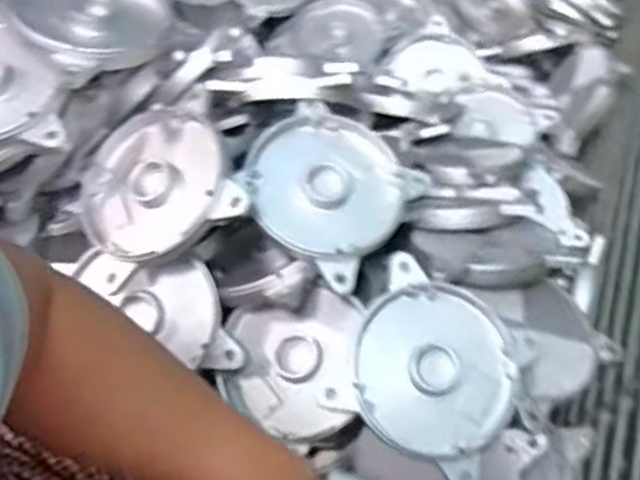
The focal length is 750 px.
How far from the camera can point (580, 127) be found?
3.325 feet

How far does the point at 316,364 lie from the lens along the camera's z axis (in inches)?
25.31

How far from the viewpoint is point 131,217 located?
64.7 centimetres

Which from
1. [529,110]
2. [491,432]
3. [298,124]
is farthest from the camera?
[529,110]

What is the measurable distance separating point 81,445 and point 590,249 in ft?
2.165

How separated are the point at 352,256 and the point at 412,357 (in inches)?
3.86

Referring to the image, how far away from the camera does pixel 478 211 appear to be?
71.7cm

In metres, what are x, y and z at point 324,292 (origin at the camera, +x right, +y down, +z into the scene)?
(0.004, 0.047, 0.677)

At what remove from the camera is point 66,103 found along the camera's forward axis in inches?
25.74

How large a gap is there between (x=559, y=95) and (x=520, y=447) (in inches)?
23.35

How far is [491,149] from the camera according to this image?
86.2cm

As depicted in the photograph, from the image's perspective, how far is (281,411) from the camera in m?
0.643

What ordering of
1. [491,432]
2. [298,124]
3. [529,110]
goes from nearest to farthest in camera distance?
[491,432] → [298,124] → [529,110]

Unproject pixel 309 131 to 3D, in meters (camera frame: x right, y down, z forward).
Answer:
(-0.009, -0.100, 0.681)

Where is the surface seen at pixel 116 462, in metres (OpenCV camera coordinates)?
(-0.100, 0.109, 0.377)

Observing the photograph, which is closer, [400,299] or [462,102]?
[400,299]

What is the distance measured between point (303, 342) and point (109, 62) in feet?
0.961

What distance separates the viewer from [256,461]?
403 millimetres

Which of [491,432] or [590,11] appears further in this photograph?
[590,11]

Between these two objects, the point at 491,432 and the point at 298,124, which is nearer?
the point at 491,432

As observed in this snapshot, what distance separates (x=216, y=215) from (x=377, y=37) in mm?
571

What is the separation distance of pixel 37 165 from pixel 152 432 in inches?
14.46

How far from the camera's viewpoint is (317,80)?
0.691 m
